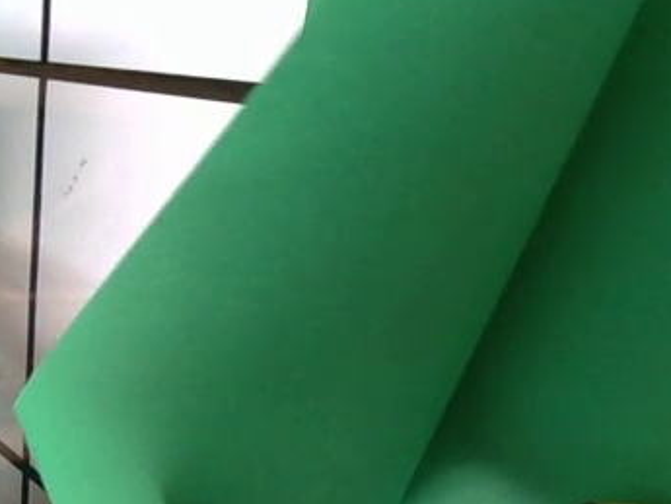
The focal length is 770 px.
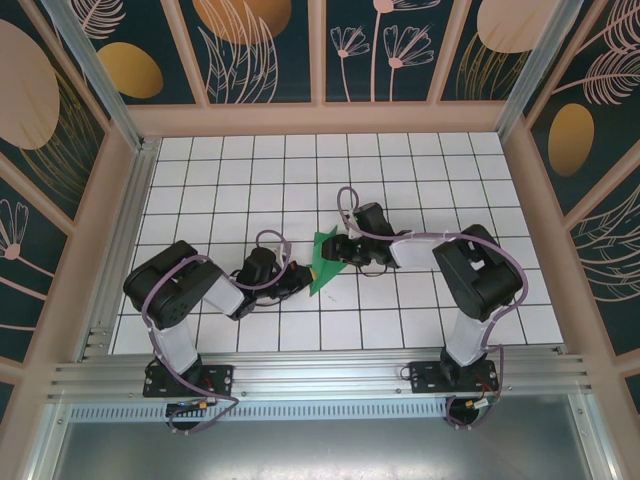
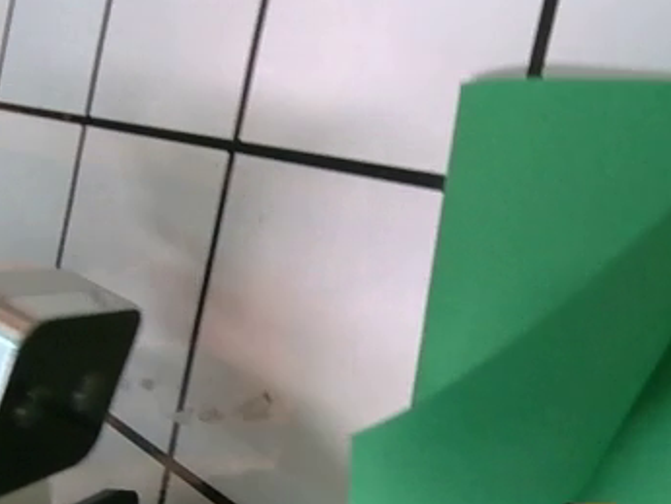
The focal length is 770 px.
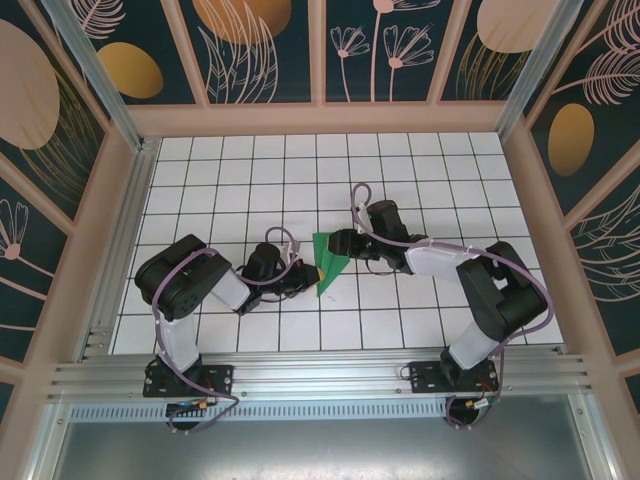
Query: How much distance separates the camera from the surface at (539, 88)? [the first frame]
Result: The surface at (539, 88) lies at roughly 8.3 cm from the camera.
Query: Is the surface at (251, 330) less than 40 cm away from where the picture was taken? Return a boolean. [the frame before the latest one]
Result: True
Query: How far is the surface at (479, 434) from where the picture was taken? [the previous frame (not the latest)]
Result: The surface at (479, 434) has a depth from the camera of 13.5 cm.
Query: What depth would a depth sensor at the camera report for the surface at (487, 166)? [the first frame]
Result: The z-distance from the camera to the surface at (487, 166) is 8.5 cm.
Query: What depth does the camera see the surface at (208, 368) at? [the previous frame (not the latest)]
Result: The surface at (208, 368) appears at a camera distance of 23.2 cm.
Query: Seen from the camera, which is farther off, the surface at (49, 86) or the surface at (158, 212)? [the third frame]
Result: Comparing how far the surface at (49, 86) and the surface at (158, 212) are from the camera, the farther is the surface at (49, 86).
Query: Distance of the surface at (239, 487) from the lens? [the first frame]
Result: Judging by eye, the surface at (239, 487) is 9.5 cm from the camera.
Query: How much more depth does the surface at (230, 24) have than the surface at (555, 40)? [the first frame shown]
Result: Compared with the surface at (555, 40), the surface at (230, 24) is farther from the lens by 5.4 cm.
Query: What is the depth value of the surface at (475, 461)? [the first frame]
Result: The depth at the surface at (475, 461) is 10.4 cm.
